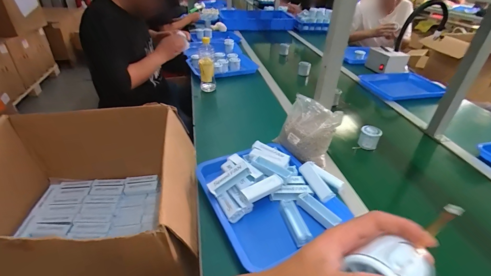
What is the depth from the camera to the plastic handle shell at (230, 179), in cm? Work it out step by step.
Edges: (210, 191), (247, 167)
True size parallel to the image plane ≈ 10.3 cm
Size in the image = √((247 − 210)² + (191 − 167)²) = 44 px
Focal length ≈ 260 px
Distance = focal length × true size / size in the image = 260 × 10.3 / 44 = 60.9 cm
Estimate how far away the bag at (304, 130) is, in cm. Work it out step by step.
Edges: (321, 104), (297, 159)
True size parallel to the image plane ≈ 16.6 cm
Size in the image = √((321 − 297)² + (159 − 104)²) = 60 px
Distance = focal length × true size / size in the image = 260 × 16.6 / 60 = 71.9 cm
